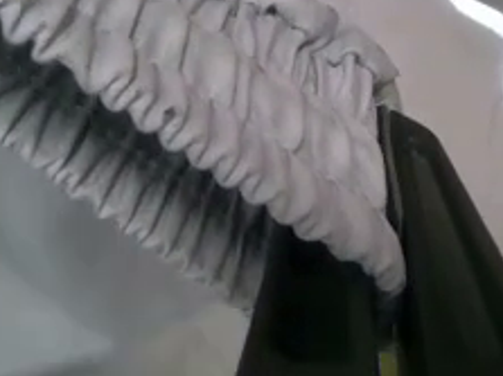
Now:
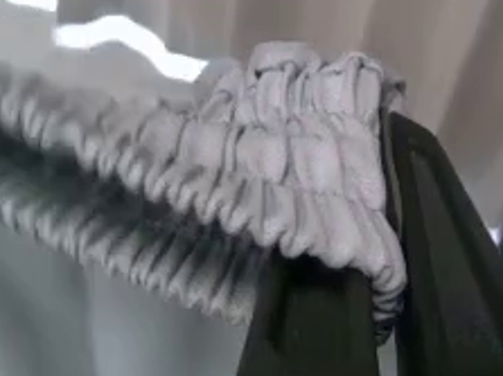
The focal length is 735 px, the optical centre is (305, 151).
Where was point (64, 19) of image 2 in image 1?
out of view
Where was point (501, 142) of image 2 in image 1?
out of view
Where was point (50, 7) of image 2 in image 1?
out of view
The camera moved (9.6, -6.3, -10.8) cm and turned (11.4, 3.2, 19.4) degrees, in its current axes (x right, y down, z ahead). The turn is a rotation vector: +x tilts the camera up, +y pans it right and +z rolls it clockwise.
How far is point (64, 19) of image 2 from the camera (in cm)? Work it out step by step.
Match in image 1: out of view, so can't triangulate
Depth by eye: about 161.2 cm
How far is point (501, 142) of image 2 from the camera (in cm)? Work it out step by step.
Match in image 1: out of view, so can't triangulate
Depth by eye: about 134.6 cm
